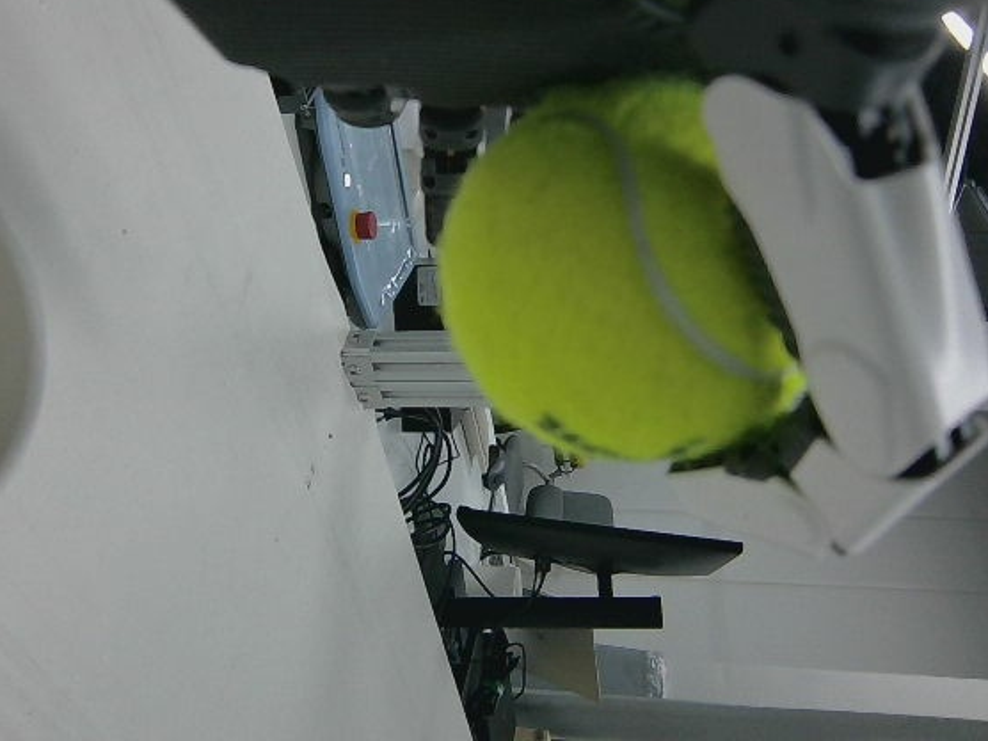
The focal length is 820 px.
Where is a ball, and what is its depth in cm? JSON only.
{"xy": [606, 315], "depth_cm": 11.4}
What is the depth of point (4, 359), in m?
0.222
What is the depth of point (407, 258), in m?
1.034
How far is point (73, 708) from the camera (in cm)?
36.3
